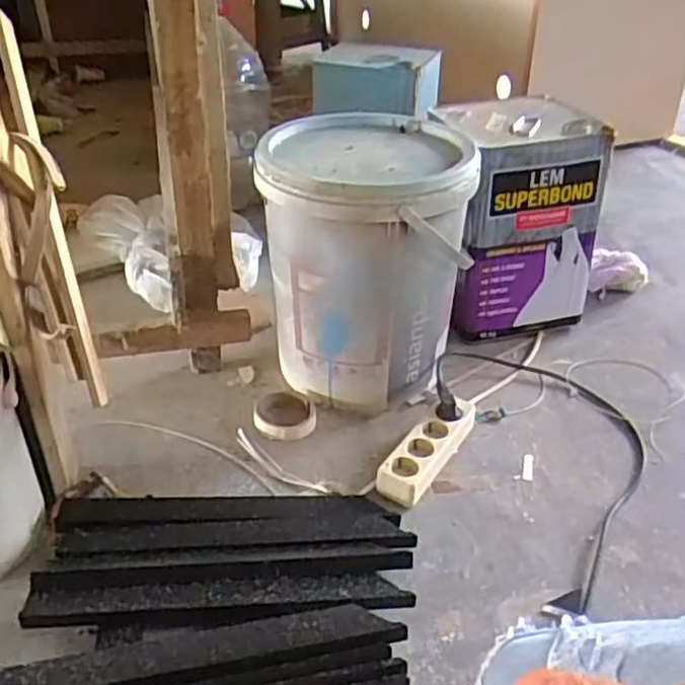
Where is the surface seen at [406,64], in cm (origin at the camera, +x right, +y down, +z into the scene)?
(12.0, -52.0, 135.4)

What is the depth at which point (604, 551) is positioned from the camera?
2.837 ft

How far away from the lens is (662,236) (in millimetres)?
1497

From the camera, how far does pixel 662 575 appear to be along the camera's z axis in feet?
2.73

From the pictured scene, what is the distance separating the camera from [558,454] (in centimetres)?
100.2

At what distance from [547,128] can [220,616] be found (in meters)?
0.82

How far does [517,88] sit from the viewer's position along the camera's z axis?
5.629 ft

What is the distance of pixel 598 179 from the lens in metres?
1.09

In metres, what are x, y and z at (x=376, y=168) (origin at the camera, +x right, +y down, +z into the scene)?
(0.044, -0.226, 0.939)

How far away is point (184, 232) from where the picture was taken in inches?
39.59

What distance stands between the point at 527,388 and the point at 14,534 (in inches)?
28.92

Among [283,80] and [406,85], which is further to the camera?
[283,80]

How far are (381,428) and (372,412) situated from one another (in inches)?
1.22

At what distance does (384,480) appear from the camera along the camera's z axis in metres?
0.92

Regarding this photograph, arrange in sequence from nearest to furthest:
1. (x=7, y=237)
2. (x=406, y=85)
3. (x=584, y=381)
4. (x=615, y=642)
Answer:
(x=615, y=642) < (x=7, y=237) < (x=584, y=381) < (x=406, y=85)

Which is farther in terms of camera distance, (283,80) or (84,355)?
(283,80)

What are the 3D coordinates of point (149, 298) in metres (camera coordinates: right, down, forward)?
(-0.346, -0.079, 1.299)

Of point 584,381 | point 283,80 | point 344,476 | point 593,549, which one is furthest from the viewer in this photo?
point 283,80

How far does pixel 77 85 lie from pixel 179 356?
1544 mm

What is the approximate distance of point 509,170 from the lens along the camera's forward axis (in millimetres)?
1034

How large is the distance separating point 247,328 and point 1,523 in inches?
17.46

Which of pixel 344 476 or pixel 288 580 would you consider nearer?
pixel 288 580

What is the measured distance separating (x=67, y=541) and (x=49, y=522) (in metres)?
0.07
